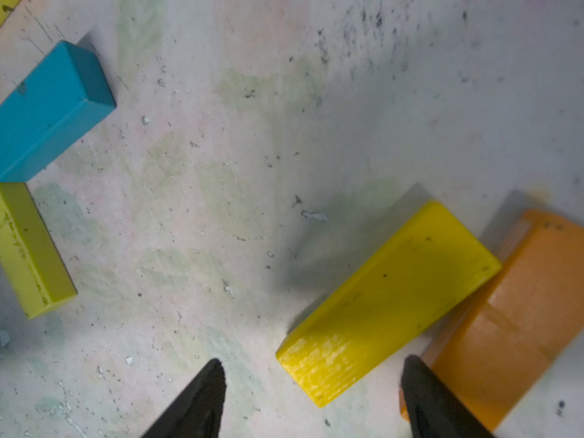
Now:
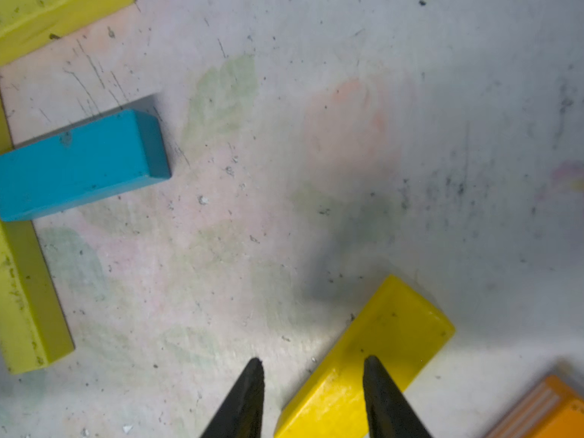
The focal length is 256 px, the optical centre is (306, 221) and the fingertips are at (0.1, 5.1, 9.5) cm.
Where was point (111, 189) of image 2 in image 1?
[64, 124]
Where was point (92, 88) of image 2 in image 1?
[44, 46]
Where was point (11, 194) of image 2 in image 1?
out of view
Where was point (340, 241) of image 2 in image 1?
[270, 121]
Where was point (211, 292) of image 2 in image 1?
[169, 209]
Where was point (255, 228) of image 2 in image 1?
[193, 133]
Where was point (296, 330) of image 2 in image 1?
[248, 227]
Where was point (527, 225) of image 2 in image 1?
[461, 36]
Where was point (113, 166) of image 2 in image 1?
[60, 100]
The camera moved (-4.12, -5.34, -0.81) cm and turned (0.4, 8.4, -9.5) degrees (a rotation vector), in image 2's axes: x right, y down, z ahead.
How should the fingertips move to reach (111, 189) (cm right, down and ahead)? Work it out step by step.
Same point in image 1: (64, 124)
Lens distortion: small
Without the rotation = (64, 124) rotated by (-0.4, -8.4, 9.5) degrees = (6, 62)
Parallax in y = 62 - 189 = -127 px
Pixels from centre = 62 - 221 = -159 px
Depth = (focal length × move down - pixels from centre × move ahead) / parallax = (256 × (-5.34) - (-159) × (-0.81)) / (-127) = (-1367.04 - 128.79) / (-127) = -1495.83 / (-127) = 11.8 cm
Right of the camera = (x - centre x) × depth / focal length = (111 - 306) × 11.8 / 256 = -9.0 cm
Down from the camera = (y - centre y) × depth / focal length = (189 - 221) × 11.8 / 256 = -1.5 cm
Offset = (right, down, depth) - fingertips = (-9.0, -1.5, 11.8) - (0.1, 5.1, 9.5) = (-9.1, -6.6, 2.3) cm
Between the fingers? no
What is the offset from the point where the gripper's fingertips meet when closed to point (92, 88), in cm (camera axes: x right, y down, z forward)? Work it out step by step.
Same point in image 1: (44, 46)
Lens distortion: small
Without the rotation = (44, 46) rotated by (-0.4, -8.4, 9.5) degrees = (-3, -33)
Parallax in y = -33 - 88 = -121 px
Pixels from centre = -33 - 221 = -254 px
Depth = (focal length × move down - pixels from centre × move ahead) / parallax = (256 × (-5.34) - (-254) × (-0.81)) / (-121) = (-1367.04 - 205.74) / (-121) = -1572.78 / (-121) = 13.0 cm
Right of the camera ≈ -10.9 cm
Down from the camera ≈ -6.4 cm
Offset = (right, down, depth) - fingertips = (-10.9, -6.4, 13.0) - (0.1, 5.1, 9.5) = (-11.0, -11.5, 3.5) cm
Between the fingers? no
